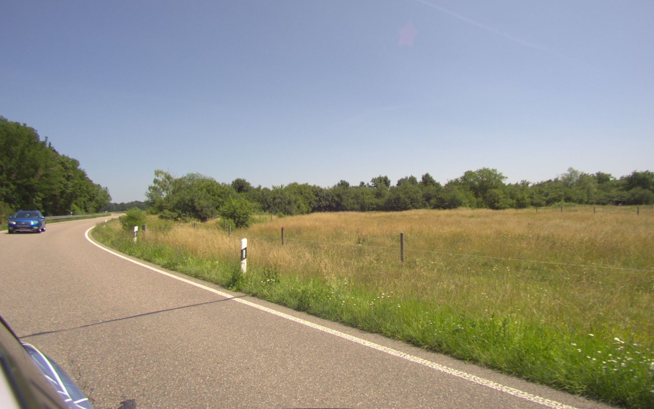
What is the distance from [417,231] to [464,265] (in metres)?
8.14

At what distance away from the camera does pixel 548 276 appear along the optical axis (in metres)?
10.6

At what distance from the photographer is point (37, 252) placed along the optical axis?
11.5 meters

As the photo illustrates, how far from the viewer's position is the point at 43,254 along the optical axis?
11.2m

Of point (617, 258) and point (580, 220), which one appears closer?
point (617, 258)

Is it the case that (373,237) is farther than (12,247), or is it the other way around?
(373,237)

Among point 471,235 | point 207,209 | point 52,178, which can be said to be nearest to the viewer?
point 471,235

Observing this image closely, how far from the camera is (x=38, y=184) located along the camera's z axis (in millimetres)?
40314

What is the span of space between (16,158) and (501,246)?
48051mm

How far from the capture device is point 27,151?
3810cm

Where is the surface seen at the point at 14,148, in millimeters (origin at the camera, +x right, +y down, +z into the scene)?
(-34124, -5964, 37749)

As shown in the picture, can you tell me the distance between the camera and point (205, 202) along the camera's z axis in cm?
5027

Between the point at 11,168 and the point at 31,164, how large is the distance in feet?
6.19

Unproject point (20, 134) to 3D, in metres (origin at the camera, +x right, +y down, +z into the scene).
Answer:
(-34.15, -7.57, 38.56)

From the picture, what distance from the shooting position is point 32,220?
24.7m

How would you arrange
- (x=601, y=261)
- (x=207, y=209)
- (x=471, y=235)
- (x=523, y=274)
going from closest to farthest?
(x=523, y=274)
(x=601, y=261)
(x=471, y=235)
(x=207, y=209)

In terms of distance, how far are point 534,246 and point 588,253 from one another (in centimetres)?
239

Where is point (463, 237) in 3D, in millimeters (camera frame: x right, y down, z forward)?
(8424, 1975, 20217)

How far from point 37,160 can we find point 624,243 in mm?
52782

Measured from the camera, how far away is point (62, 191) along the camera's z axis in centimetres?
5333

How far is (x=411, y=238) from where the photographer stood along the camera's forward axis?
2171cm

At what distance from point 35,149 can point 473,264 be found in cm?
4664

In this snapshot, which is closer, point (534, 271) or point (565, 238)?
point (534, 271)
